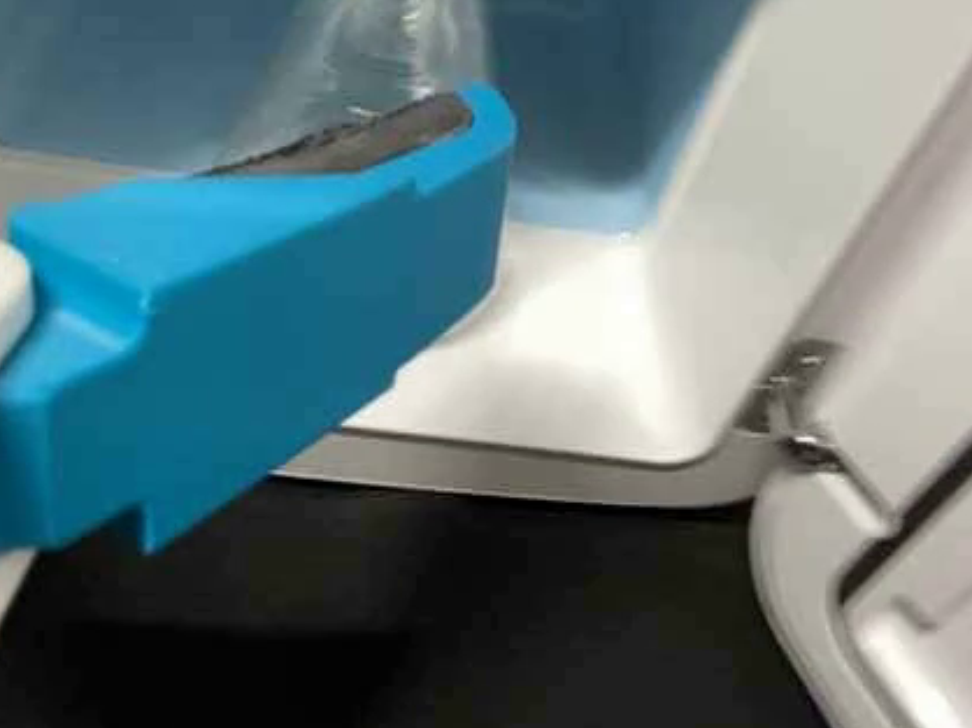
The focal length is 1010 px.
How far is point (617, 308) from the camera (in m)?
0.30
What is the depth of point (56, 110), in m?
0.31
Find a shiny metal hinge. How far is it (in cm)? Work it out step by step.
Location: (777, 412)
Edges: (787, 347), (789, 461)
Size in pixels = √((789 - 787)² + (461 - 347)²) = 114 px
Real size ≈ 2.6 cm
Distance from the camera = focal length · real size / size in pixels = 1010 · 2.6 / 114 = 23.0 cm
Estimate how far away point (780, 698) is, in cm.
24.9
